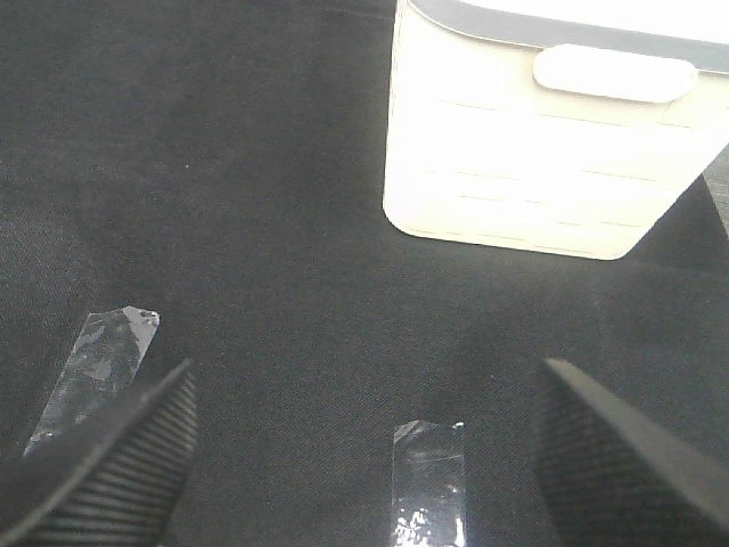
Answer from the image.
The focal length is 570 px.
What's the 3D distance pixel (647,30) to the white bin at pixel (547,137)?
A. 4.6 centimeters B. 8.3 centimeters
B

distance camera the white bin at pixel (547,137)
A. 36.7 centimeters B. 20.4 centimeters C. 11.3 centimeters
A

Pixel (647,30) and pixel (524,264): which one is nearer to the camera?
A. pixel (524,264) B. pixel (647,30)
B

